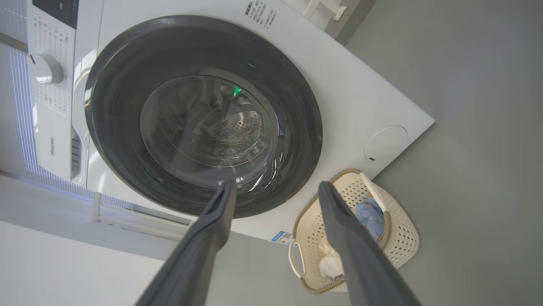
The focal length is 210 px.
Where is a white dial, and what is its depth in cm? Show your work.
Pixel: (44, 68)
Edge pixels: (44, 53), (46, 84)
Apparent size = √((46 − 44)² + (84 − 53)²) = 31 px
Real size ≈ 5.1 cm
Distance = focal length × real size ÷ apparent size = 210 × 5.1 ÷ 31 = 34.5 cm
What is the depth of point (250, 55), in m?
0.33
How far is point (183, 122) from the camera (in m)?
0.48
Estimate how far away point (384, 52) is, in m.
0.78
